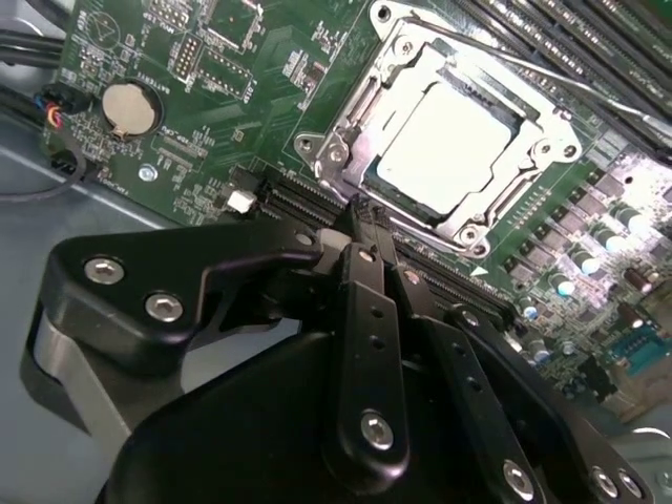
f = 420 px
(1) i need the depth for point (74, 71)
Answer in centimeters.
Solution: around 15.9 cm
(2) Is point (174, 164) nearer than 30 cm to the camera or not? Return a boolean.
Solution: true
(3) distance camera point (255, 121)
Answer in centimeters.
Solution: around 16.7 cm
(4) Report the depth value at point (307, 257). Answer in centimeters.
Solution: around 10.7 cm
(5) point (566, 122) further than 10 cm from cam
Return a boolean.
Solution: true
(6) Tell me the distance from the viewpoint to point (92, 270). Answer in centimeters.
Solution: around 7.0 cm
